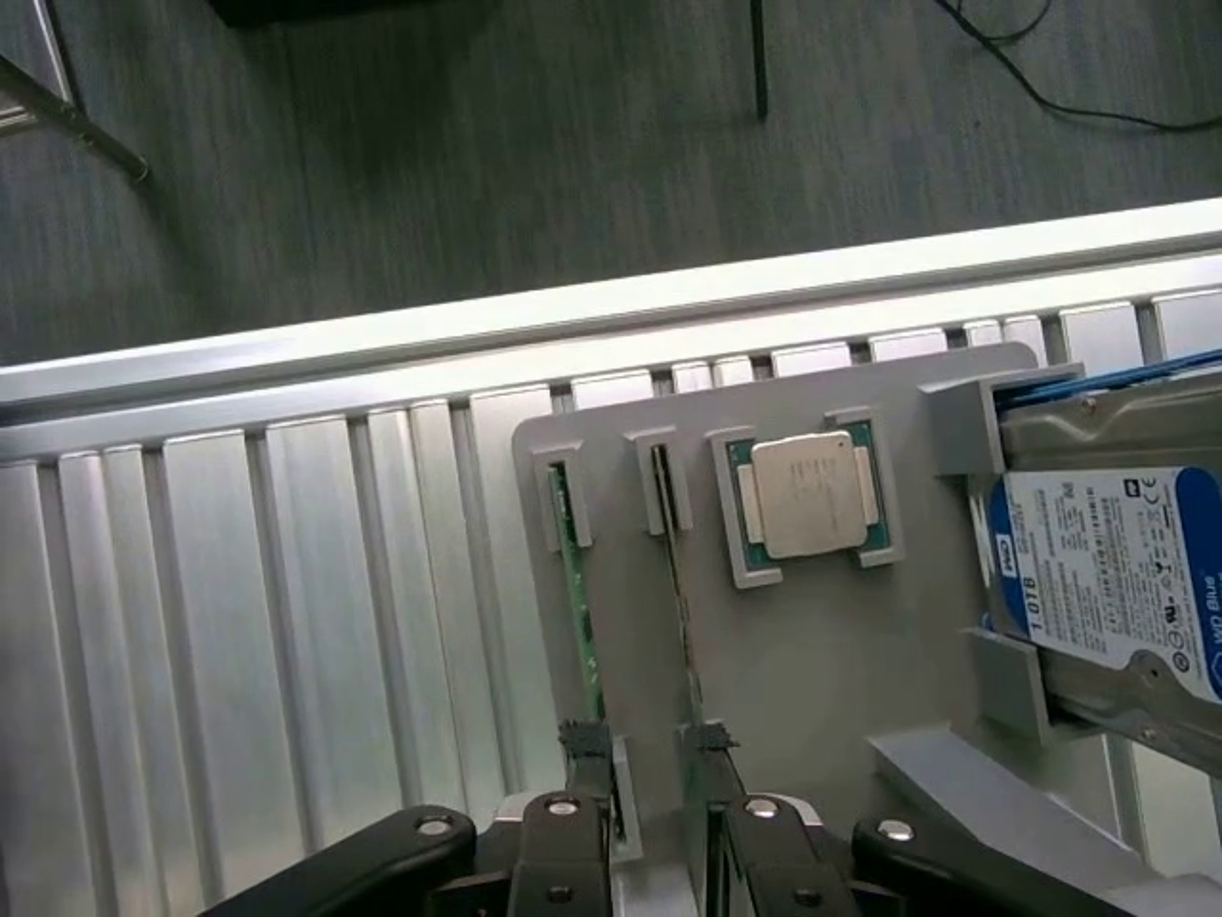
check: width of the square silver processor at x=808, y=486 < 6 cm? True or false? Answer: True.
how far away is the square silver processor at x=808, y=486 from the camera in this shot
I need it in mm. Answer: 274 mm.
